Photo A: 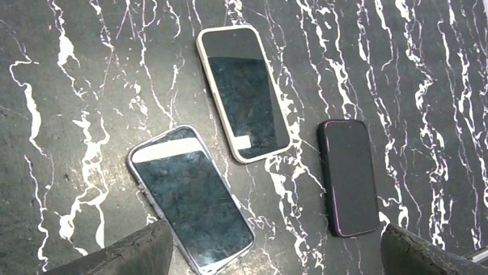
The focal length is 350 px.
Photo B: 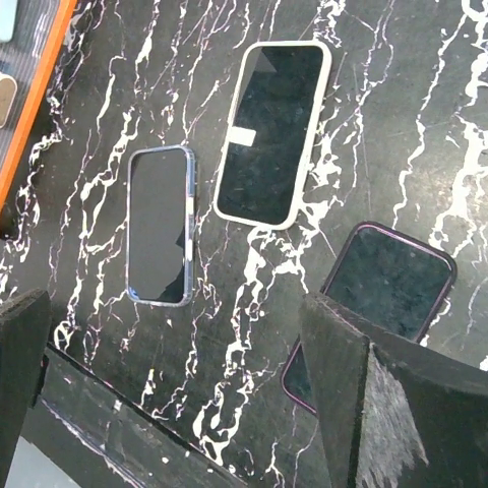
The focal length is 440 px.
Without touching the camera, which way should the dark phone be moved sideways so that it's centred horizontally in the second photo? Right.
